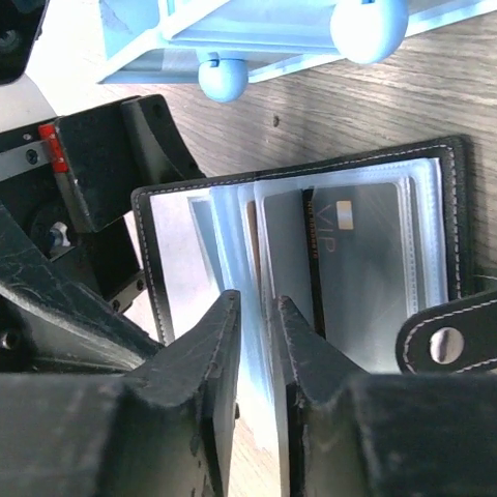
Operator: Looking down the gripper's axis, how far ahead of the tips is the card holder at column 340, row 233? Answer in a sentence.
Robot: Measured along the approach axis, the fingertips are short of the card holder at column 340, row 233 by 0.027 m.
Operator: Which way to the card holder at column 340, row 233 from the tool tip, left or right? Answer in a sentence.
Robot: To center on the card holder at column 340, row 233, the arm must translate right.
